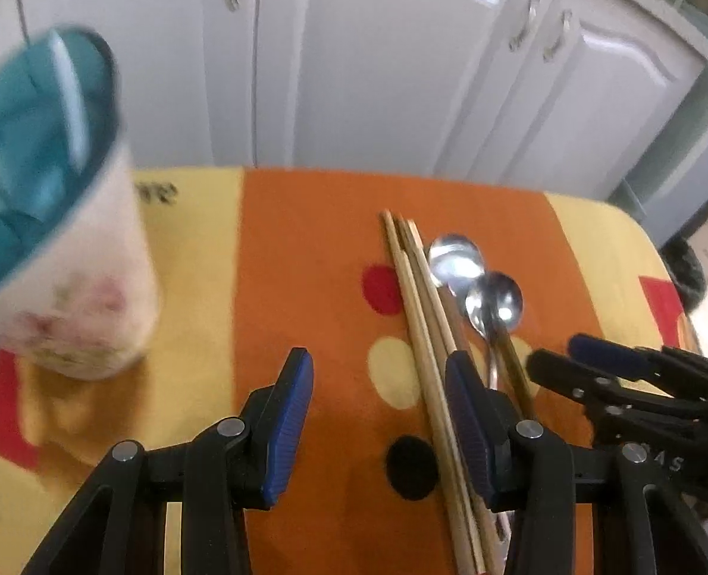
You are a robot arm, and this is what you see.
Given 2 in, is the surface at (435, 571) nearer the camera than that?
no
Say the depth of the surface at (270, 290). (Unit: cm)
21.3
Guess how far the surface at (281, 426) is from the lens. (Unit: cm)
8.4
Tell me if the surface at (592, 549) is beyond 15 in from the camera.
no
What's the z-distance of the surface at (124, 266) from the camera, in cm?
13.4
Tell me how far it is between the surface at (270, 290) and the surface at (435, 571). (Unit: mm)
182
